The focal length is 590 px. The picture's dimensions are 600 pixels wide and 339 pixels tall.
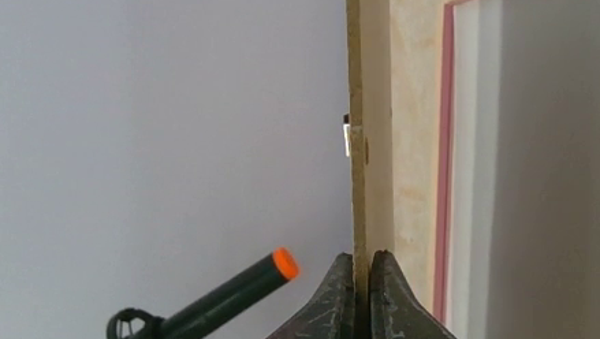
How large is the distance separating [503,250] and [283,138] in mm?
412

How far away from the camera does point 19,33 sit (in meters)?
0.700

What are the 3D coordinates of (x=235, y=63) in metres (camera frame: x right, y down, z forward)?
(-0.075, -0.129, 0.743)

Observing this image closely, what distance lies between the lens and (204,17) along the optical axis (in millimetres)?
733

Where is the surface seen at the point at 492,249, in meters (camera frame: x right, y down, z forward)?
(0.137, 0.057, 0.404)

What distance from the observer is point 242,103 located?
74.7cm

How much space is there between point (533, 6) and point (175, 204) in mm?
507

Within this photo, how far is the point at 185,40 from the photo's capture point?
731 mm

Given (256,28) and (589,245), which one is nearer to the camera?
(589,245)

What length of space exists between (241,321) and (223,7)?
39.1cm

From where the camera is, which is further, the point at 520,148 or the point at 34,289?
the point at 34,289

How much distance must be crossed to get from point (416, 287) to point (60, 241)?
0.420 meters

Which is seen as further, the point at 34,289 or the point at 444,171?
the point at 34,289

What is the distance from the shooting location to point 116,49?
71.9 centimetres

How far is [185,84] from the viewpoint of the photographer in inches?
28.92

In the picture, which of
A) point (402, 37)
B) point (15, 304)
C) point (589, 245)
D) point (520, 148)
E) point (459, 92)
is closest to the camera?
point (589, 245)

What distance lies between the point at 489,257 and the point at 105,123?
488 millimetres

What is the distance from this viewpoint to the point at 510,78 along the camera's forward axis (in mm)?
382

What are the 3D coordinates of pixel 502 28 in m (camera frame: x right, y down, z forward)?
(0.139, -0.097, 0.393)

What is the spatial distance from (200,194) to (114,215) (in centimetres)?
10.0

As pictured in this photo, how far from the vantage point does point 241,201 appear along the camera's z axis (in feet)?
2.478

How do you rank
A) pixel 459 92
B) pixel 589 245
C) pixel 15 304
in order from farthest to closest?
pixel 15 304, pixel 459 92, pixel 589 245

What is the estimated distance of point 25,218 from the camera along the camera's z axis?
71.4 centimetres
